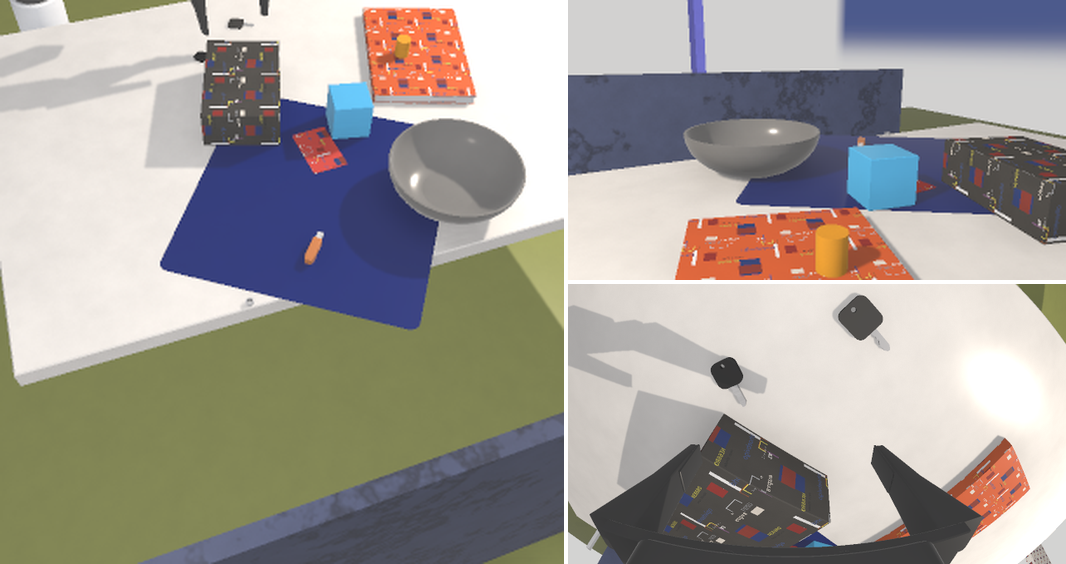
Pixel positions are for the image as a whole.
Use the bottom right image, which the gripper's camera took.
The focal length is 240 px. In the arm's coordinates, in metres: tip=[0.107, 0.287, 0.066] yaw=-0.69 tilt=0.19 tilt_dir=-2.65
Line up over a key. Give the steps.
Key: at (729, 377)
Where the gripper would land: (792, 408)
Error right in the image ≈ -0.049 m
Error up in the image ≈ 0.028 m
Image right, in the arm's axes = (cos(yaw), sin(yaw)) = (cos(-0.69), sin(-0.69)) = (0.771, -0.637)
Image up, in the arm's axes = (-sin(yaw), cos(yaw)) = (0.637, 0.771)
Move = error right * image right + error up * image up = -0.049 * (0.771, -0.637) + 0.028 * (0.637, 0.771) = (-0.020, 0.053) m
Target = tip + move = (0.107, 0.287) + (-0.020, 0.053) = (0.087, 0.340) m
Distance to move = sqrt((-0.020)^2 + 0.053^2) = 0.057 m
Lined up before moving (within 0.02 m)? 0.057 >= 0.02, so no
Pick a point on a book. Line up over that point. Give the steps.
Book: at (987, 488)
Where the gripper would land: (792, 408)
Error right in the image ≈ 0.249 m
Error up in the image ≈ -0.097 m
Image right, in the arm's axes = (cos(yaw), sin(yaw)) = (cos(-0.69), sin(-0.69)) = (0.771, -0.637)
Image up, in the arm's axes = (-sin(yaw), cos(yaw)) = (0.637, 0.771)
Move = error right * image right + error up * image up = 0.249 * (0.771, -0.637) + (-0.097) * (0.637, 0.771) = (0.130, -0.233) m
Target = tip + move = (0.107, 0.287) + (0.130, -0.233) = (0.237, 0.054) m
Distance to move = sqrt(0.130^2 + (-0.233)^2) = 0.267 m
Lined up before moving (within 0.02 m)? 0.267 >= 0.02, so no
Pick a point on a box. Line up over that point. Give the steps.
Box: at (751, 494)
Where the gripper would land: (792, 408)
Error right in the image ≈ -0.026 m
Error up in the image ≈ -0.039 m
Image right, in the arm's axes = (cos(yaw), sin(yaw)) = (cos(-0.69), sin(-0.69)) = (0.771, -0.637)
Image up, in the arm's axes = (-sin(yaw), cos(yaw)) = (0.637, 0.771)
Move = error right * image right + error up * image up = -0.026 * (0.771, -0.637) + (-0.039) * (0.637, 0.771) = (-0.045, -0.014) m
Target = tip + move = (0.107, 0.287) + (-0.045, -0.014) = (0.062, 0.273) m
Distance to move = sqrt((-0.045)^2 + (-0.014)^2) = 0.047 m
Lined up before moving (within 0.02 m)? 0.047 >= 0.02, so no
